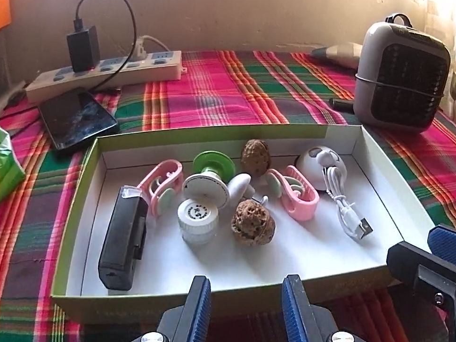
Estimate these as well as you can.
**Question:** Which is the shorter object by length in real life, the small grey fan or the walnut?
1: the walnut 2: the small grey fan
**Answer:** 1: the walnut

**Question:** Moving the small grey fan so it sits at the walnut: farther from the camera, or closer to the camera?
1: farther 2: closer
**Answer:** 2: closer

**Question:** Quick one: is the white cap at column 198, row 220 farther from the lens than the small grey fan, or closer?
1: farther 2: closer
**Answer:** 2: closer

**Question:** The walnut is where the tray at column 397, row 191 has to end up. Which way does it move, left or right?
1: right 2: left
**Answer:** 2: left

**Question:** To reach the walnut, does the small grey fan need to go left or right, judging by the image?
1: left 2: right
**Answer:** 1: left

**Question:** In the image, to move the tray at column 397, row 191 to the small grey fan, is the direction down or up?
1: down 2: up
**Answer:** 2: up

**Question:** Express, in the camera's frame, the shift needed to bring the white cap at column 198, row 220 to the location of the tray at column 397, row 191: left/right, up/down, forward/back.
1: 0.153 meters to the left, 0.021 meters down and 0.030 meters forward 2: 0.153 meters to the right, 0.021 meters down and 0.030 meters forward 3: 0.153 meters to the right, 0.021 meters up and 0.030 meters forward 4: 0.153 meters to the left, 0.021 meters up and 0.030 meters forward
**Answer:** 3: 0.153 meters to the right, 0.021 meters up and 0.030 meters forward

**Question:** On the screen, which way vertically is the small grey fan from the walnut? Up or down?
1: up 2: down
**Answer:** 1: up

